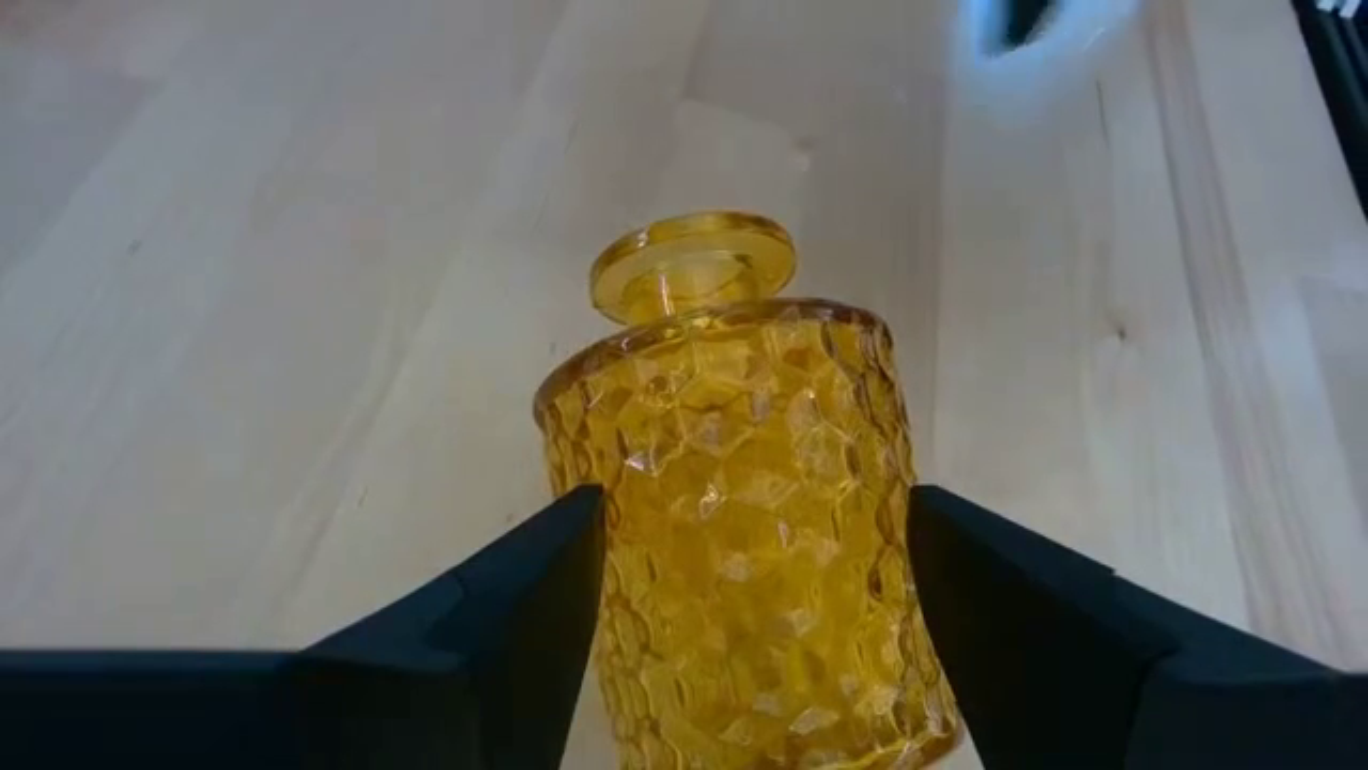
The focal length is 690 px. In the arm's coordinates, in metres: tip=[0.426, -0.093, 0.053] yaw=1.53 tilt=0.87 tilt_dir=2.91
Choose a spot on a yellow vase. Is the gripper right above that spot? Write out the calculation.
Yellow vase: at (723, 413)
Going straight down, the gripper lands at: (754, 512)
Error right in the picture ~ -0.006 m
Error up in the picture ~ 0.012 m
Picture right, in the arm's axes = (cos(yaw), sin(yaw)) = (cos(1.53), sin(1.53)) = (0.041, 0.999)
Picture up, in the arm's axes = (-sin(yaw), cos(yaw)) = (-0.999, 0.041)
Move = error right * picture right + error up * picture up = -0.006 * (0.041, 0.999) + 0.012 * (-0.999, 0.041) = (-0.012, -0.006) m
Goal = tip + move = (0.426, -0.093) + (-0.012, -0.006) = (0.414, -0.099) m
Distance to move = sqrt((-0.012)**2 + (-0.006)**2) = 0.013 m
Lined up (within 0.02 m)? 0.013 < 0.02, so yes
